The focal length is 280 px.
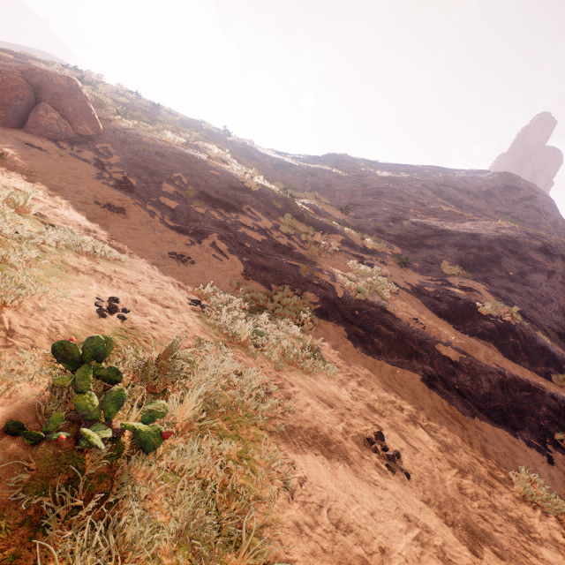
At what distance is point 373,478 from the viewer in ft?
9.49

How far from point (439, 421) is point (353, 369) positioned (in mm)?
1749

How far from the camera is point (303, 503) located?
217cm

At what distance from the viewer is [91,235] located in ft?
18.5

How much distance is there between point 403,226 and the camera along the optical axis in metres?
16.3

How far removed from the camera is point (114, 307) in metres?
3.42

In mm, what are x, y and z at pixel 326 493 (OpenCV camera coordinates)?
(371, 1786, 2396)

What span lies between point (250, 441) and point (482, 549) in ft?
8.32

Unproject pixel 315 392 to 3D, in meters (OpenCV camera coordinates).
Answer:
(0.48, 1.59, 4.08)

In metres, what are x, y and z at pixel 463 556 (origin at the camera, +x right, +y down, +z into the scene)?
(1.62, 2.45, 2.53)

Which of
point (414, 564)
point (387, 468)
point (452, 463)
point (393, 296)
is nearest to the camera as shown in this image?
point (414, 564)

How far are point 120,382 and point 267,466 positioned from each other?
1348mm

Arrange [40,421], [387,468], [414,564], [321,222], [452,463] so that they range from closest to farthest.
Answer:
[40,421] → [414,564] → [387,468] → [452,463] → [321,222]

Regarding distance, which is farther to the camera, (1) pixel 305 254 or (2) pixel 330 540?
(1) pixel 305 254

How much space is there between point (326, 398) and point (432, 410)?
278 centimetres

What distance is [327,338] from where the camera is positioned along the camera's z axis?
648 cm

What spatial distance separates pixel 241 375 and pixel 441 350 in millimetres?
5783

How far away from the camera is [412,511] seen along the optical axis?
2.74 m

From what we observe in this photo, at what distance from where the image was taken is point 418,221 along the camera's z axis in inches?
677

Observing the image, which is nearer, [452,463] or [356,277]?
[452,463]

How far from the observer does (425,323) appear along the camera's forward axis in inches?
316

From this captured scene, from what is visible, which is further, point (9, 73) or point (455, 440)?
point (9, 73)

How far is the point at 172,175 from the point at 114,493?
11450mm
